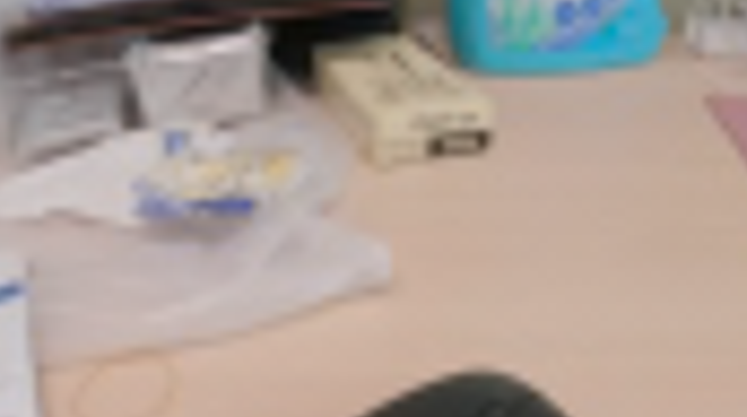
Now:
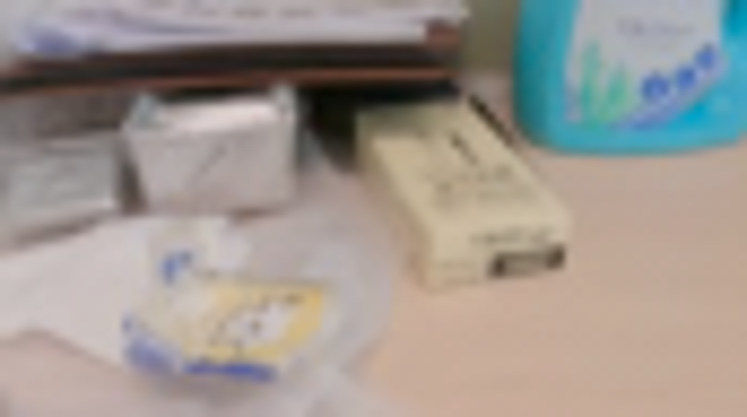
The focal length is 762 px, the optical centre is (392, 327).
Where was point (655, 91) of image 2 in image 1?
[567, 15]
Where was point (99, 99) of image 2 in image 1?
[101, 43]
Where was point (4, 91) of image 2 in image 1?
[18, 43]
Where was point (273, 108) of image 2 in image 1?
[246, 38]
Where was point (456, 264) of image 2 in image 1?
[399, 143]
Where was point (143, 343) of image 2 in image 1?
[150, 197]
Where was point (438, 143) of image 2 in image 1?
[382, 61]
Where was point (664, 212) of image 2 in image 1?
[578, 111]
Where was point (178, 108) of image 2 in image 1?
[167, 43]
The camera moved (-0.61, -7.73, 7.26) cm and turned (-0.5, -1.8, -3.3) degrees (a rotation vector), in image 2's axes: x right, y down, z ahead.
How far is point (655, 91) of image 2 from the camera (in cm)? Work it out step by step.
Same point in image 1: (567, 15)
Lens distortion: too large to triangulate
Depth ≈ 43.5 cm
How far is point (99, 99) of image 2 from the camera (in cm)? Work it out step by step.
Same point in image 1: (101, 43)
Lens distortion: too large to triangulate
Depth ≈ 40.0 cm
